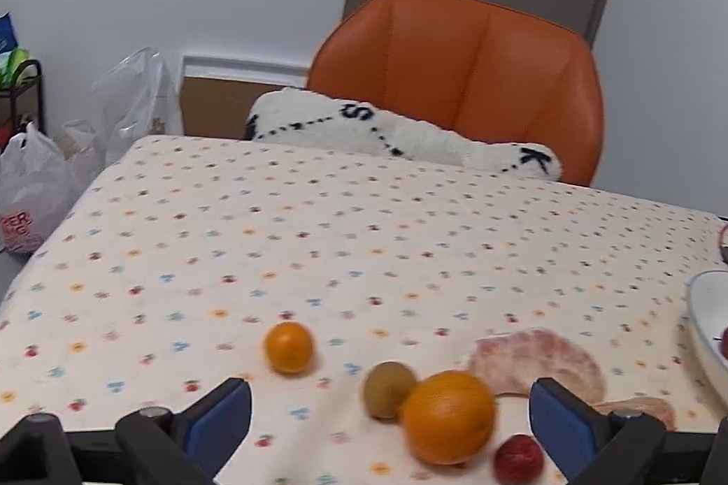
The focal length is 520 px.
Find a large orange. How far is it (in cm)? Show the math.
Position in the image: (447, 414)
Opposite edges: (405, 432), (495, 403)
Size in pixels = sqrt((495 - 405)^2 + (432 - 403)^2) = 95 px
Real size: about 4.1 cm
Depth = focal length * real size / size in pixels = 520 * 4.1 / 95 = 22.4 cm
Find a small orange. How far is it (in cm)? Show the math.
Position in the image: (288, 345)
Opposite edges: (288, 321), (288, 374)
Size in pixels = 374 - 321 = 53 px
Real size: about 2.6 cm
Depth = focal length * real size / size in pixels = 520 * 2.6 / 53 = 25.5 cm
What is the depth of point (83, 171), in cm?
135.0
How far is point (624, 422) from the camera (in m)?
0.098
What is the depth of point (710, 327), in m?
0.354
